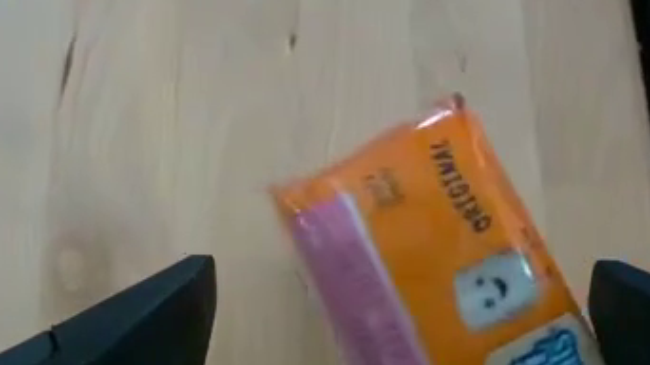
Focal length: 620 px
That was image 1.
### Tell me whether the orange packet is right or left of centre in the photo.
right

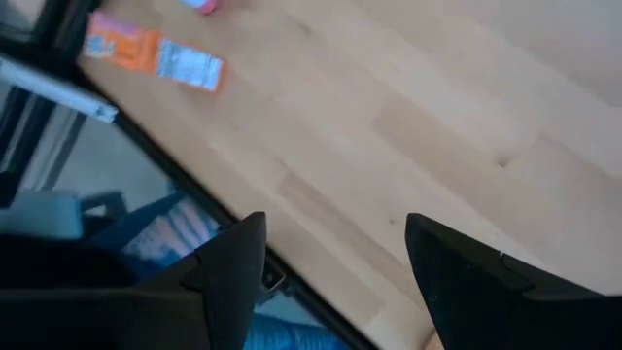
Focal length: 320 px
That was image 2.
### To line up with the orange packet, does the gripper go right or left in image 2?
left

